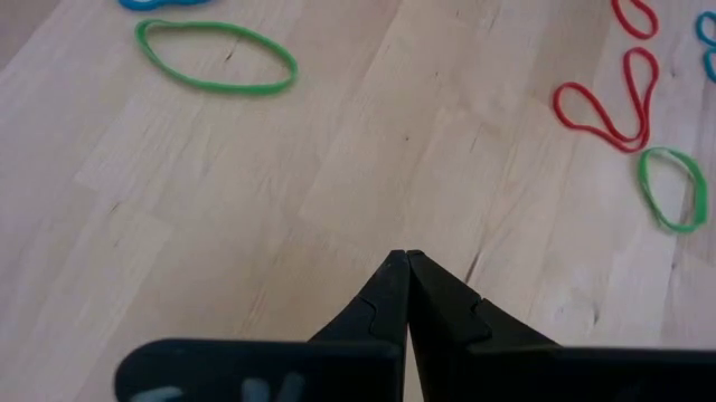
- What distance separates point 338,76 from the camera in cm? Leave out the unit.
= 20
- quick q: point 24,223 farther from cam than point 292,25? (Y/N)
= N
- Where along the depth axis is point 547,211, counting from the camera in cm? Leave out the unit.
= 22
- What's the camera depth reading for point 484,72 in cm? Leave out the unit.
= 22
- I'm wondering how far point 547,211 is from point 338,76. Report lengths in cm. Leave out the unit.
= 15
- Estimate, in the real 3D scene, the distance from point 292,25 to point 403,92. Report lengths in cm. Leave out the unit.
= 7
